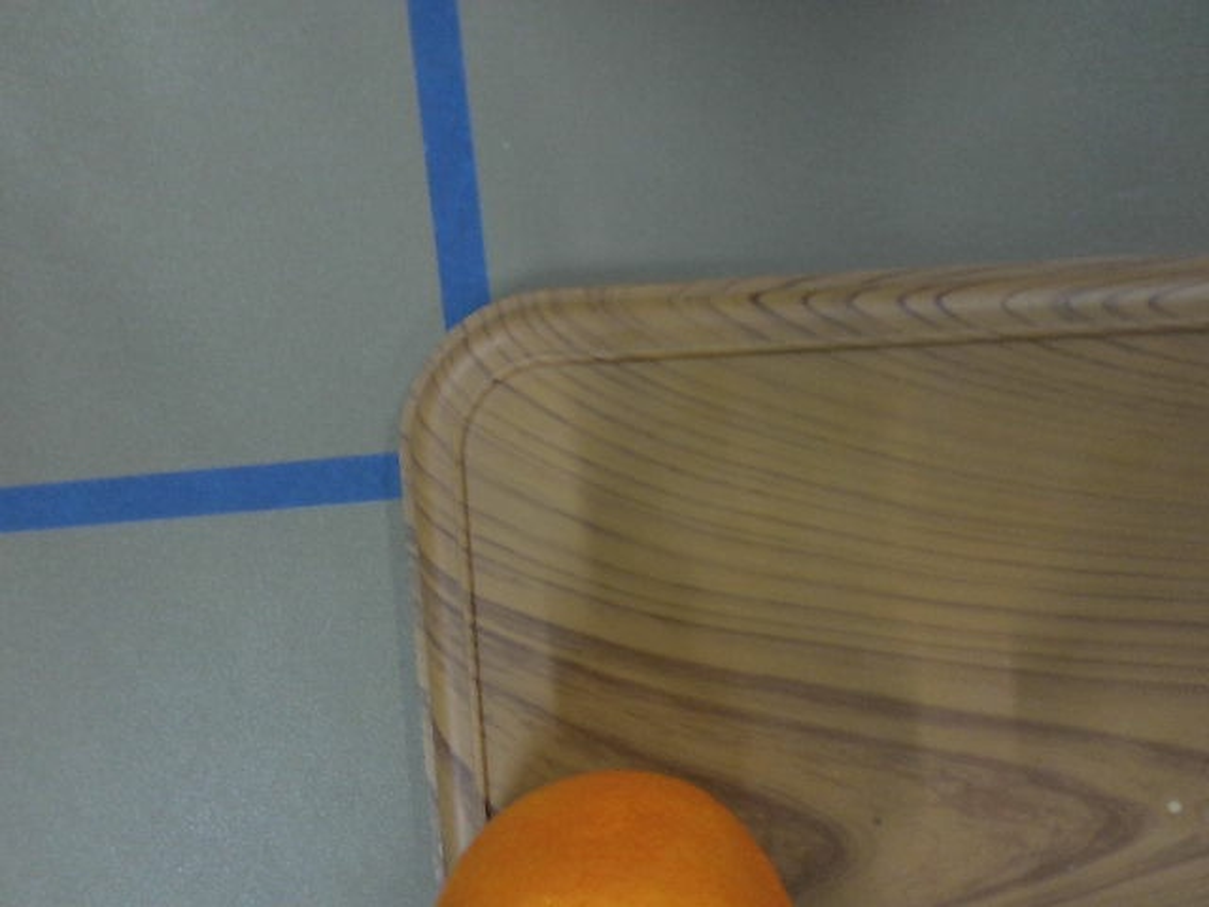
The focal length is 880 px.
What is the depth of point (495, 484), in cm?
17.1
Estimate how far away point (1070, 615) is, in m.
0.169
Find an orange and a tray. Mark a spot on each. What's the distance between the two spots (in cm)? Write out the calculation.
Orange: at (597, 839), depth ~ 14.4 cm
Tray: at (841, 548), depth ~ 17.0 cm
Difference in the image plane ~ 6.5 cm
Depth difference = 17.0 - 14.4 = 2.6 cm
Distance = sqrt(difference in the image plane**2 + depth difference**2) = sqrt(6.5**2 + 2.6**2) = 7.0 cm
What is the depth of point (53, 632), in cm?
18.8
